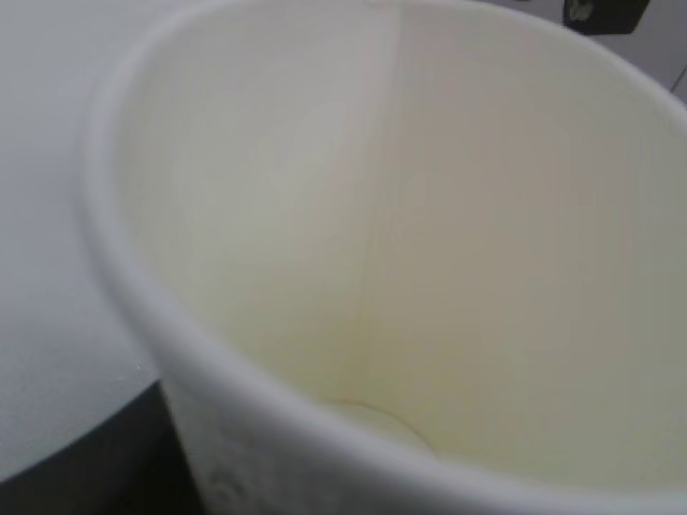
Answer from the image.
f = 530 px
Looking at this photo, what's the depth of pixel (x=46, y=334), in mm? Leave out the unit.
181

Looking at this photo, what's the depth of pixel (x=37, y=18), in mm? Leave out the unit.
326

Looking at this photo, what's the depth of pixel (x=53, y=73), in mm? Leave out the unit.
287

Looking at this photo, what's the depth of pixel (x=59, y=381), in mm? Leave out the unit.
171

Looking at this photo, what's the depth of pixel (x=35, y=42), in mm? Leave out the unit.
307

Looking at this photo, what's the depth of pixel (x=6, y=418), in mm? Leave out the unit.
160

